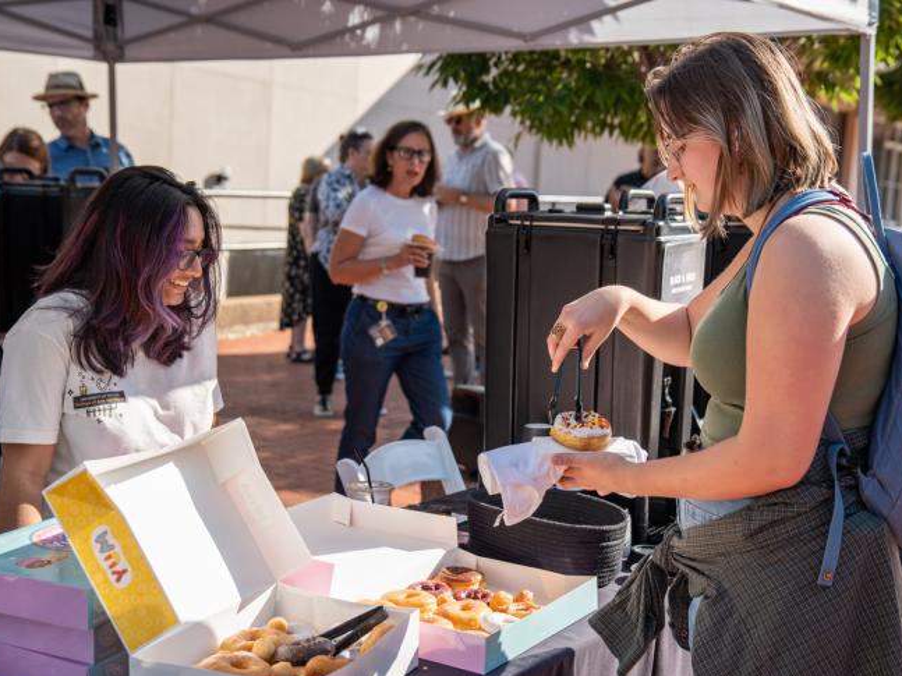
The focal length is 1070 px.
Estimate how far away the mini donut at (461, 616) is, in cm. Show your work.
Endpoints: (438, 613), (490, 613)
Physical size: about 9.4 cm
Apparent size = 490 - 438 = 52 px
Distance from the camera = focal length * physical size / apparent size = 1070 * 9.4 / 52 = 193.4 cm
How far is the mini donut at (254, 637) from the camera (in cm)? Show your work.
Endpoints: (219, 644), (291, 636)
Physical size: about 11.6 cm
Apparent size = sqrt((291 - 219)^2 + (644 - 636)^2) = 72 px
Distance from the camera = focal length * physical size / apparent size = 1070 * 11.6 / 72 = 172.4 cm
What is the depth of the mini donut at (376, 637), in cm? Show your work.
Endpoints: (354, 654), (390, 622)
Physical size: about 7.6 cm
Apparent size = sqrt((390 - 354)^2 + (654 - 622)^2) = 48 px
Distance from the camera = focal length * physical size / apparent size = 1070 * 7.6 / 48 = 169.4 cm
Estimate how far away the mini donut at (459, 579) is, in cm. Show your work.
Endpoints: (435, 577), (483, 579)
Physical size: about 9.8 cm
Apparent size = sqrt((483 - 435)^2 + (579 - 577)^2) = 48 px
Distance from the camera = focal length * physical size / apparent size = 1070 * 9.8 / 48 = 218.5 cm
